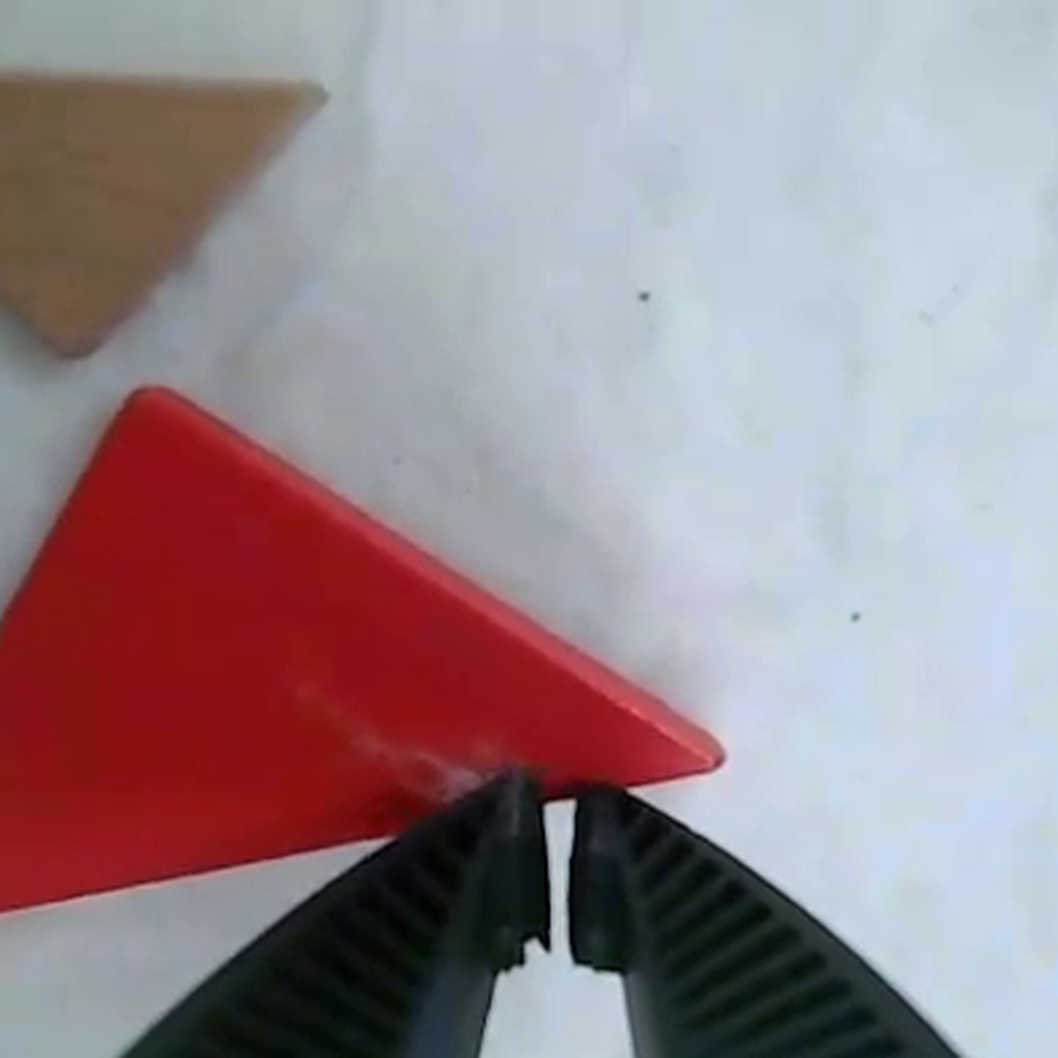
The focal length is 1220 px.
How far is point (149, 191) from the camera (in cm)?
12.4
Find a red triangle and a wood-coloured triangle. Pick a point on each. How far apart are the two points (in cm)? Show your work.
Red triangle: at (208, 699), depth ≈ 12.7 cm
Wood-coloured triangle: at (63, 175), depth ≈ 12.3 cm
Offset in the image plane ≈ 5.4 cm
Depth offset = 12.7 - 12.3 = 0.4 cm
Straight-line distance = √(offset in the image plane² + depth offset²) = √(5.4² + 0.4²) = 5.4 cm
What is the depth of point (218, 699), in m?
0.127
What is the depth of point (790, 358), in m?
0.130
